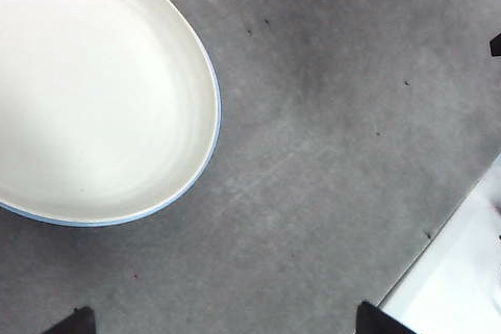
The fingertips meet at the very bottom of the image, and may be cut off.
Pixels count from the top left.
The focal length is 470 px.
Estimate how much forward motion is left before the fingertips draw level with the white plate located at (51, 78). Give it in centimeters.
22.6 cm
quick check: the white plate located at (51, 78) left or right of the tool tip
left
